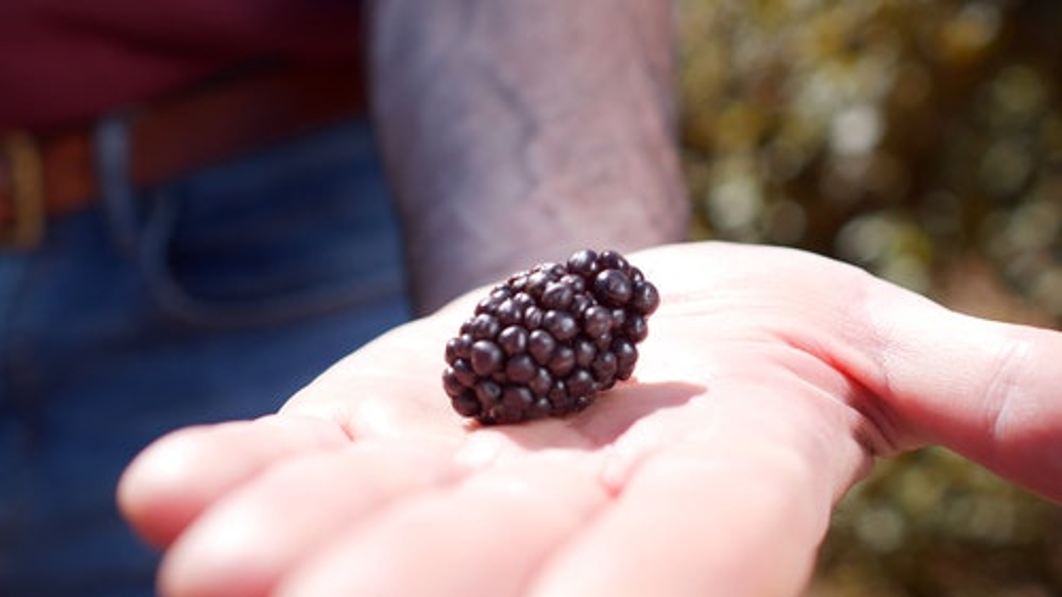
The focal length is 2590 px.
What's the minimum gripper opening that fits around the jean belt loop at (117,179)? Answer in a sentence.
The jean belt loop at (117,179) measures 1.2 centimeters across.
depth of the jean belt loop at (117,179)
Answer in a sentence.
The distance from the camera to the jean belt loop at (117,179) comes out to 99.9 centimeters.
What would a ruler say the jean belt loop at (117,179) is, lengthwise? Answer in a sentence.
The span of the jean belt loop at (117,179) along its longest direction is 5.2 centimeters.
